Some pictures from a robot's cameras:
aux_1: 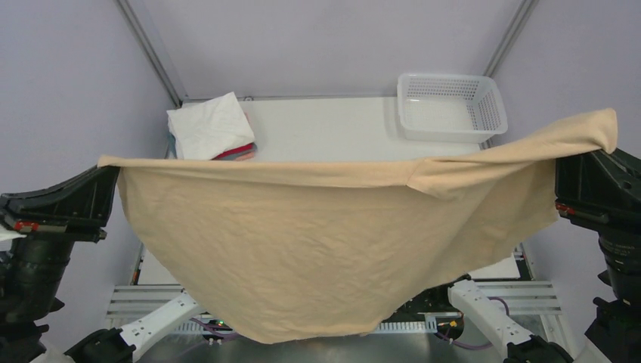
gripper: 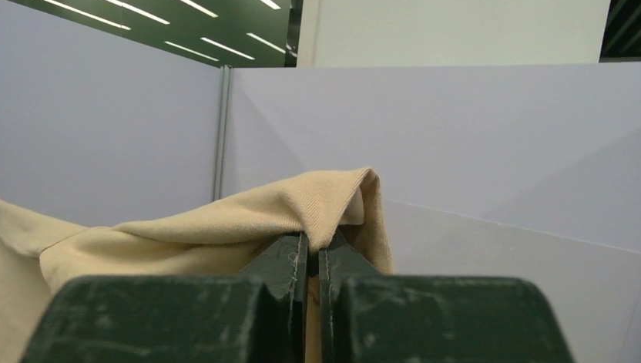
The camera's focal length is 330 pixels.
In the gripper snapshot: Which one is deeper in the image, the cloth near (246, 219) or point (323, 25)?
point (323, 25)
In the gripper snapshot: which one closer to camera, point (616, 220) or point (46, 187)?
point (616, 220)
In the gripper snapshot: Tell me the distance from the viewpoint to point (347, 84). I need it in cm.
91.7 cm
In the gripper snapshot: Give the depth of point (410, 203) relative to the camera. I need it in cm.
85.8 cm
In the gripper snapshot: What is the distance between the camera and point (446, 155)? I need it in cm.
80.5 cm
